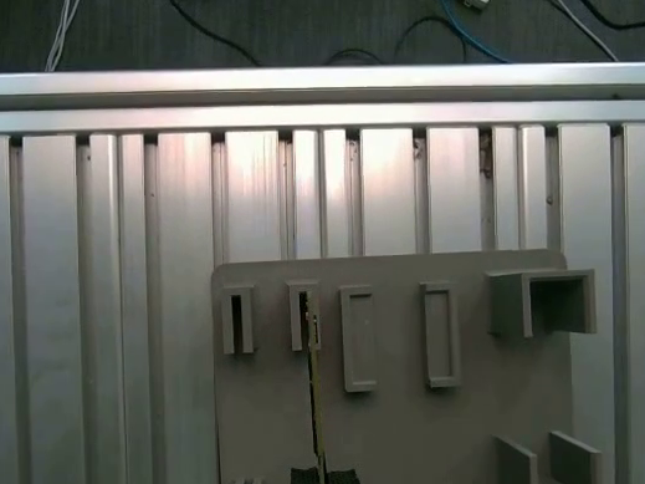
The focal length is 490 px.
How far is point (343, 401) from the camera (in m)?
0.283
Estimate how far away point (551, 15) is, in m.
1.132
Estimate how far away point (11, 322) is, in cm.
28.8
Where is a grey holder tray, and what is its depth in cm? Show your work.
Location: (426, 393)
Edges: (217, 416), (570, 406)
Size in pixels = √((570 - 217)² + (416 - 406)²) = 353 px
Real size ≈ 20.6 cm
Distance from the camera = focal length × real size / size in pixels = 490 × 20.6 / 353 = 28.6 cm
